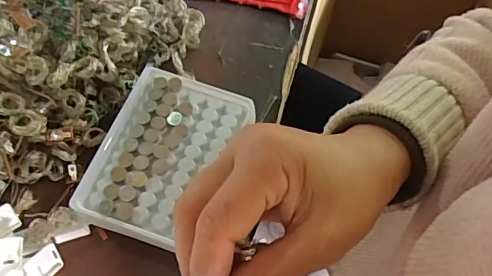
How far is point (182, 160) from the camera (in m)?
0.343
